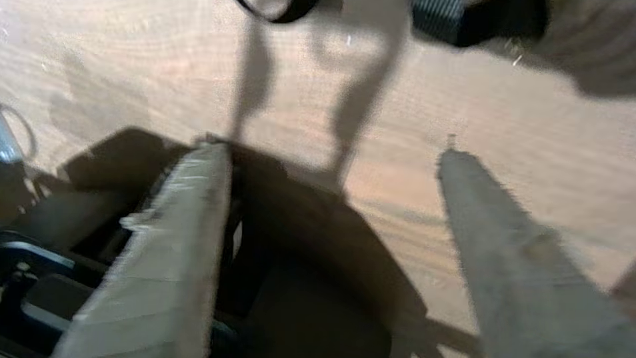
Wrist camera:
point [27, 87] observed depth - 48.4 centimeters
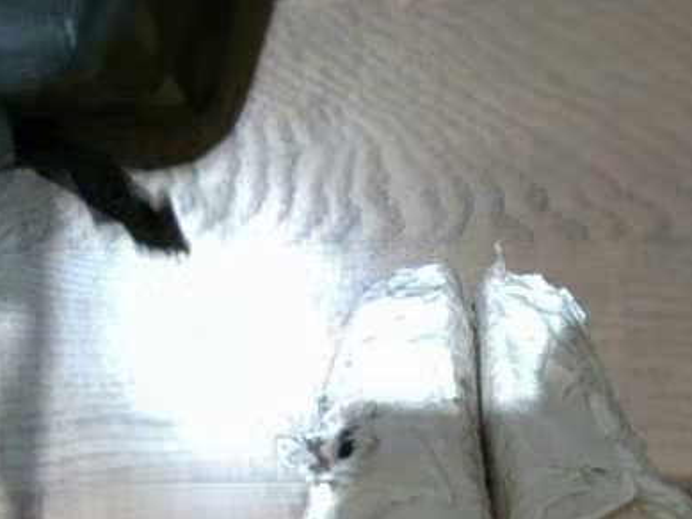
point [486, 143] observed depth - 64.2 centimeters
